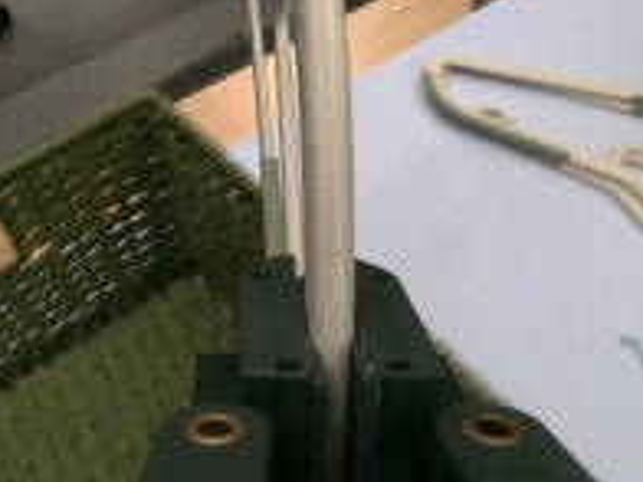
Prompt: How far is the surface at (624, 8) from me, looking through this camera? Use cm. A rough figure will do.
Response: About 58 centimetres.

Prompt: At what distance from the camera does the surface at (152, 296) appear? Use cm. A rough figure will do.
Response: It's 39 centimetres away.

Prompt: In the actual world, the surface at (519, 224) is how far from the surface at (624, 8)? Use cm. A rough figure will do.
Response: That's roughly 25 centimetres.

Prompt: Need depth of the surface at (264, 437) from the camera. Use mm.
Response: Around 70 millimetres.

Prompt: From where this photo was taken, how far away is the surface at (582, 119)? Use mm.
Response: 491 millimetres or so.

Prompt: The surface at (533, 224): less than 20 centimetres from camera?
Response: no

